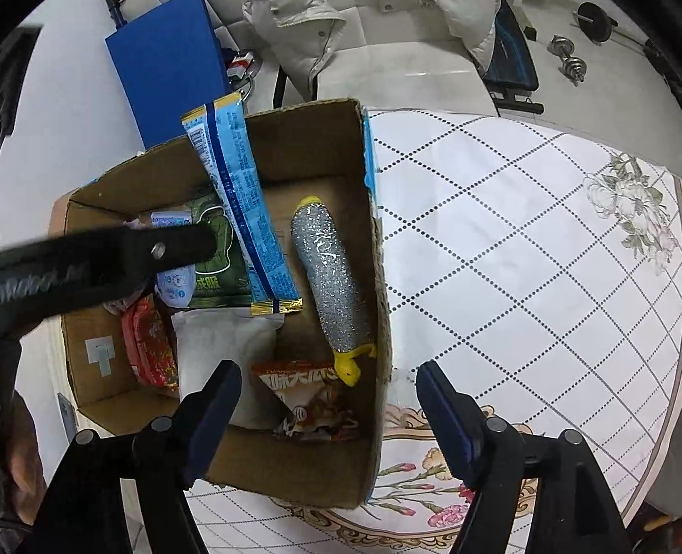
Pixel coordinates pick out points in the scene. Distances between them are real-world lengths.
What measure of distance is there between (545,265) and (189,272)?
34.4 centimetres

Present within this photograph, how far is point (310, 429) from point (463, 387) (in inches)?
5.61

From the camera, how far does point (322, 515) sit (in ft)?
0.839

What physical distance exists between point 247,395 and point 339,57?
768mm

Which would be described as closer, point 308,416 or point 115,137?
point 308,416

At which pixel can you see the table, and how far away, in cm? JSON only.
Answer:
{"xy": [542, 271], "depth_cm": 22.6}

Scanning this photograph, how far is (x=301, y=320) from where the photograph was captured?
0.256 m

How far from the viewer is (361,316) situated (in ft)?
0.696

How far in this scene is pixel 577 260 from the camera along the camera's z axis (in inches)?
8.56

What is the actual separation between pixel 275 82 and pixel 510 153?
0.650 meters

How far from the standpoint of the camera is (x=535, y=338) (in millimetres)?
225

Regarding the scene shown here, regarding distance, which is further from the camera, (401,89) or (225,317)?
(401,89)

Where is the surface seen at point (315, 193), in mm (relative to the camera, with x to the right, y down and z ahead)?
(-23, -78, 261)

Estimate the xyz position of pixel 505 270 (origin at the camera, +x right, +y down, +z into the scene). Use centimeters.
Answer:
(15.0, -0.7, 23.4)

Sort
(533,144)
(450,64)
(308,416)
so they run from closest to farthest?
(308,416) → (533,144) → (450,64)

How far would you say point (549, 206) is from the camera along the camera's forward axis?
0.225m

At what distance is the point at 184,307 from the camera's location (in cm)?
25.8

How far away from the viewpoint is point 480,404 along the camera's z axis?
0.232 m
